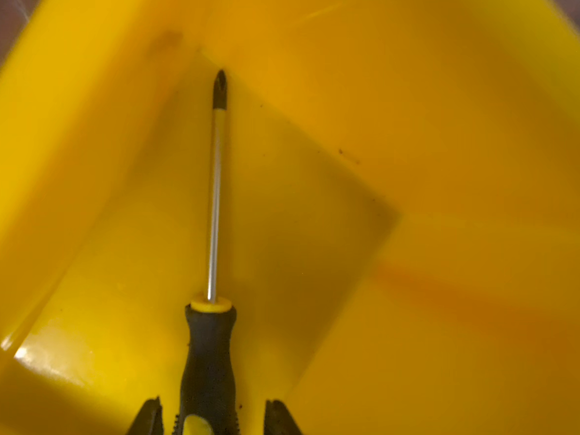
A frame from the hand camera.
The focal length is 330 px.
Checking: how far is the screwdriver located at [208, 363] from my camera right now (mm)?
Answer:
106 mm
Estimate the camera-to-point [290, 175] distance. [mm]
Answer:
129 mm
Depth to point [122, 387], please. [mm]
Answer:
112 mm
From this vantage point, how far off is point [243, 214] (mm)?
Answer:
124 mm
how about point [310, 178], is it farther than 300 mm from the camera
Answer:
No
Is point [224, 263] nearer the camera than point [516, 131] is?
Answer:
No
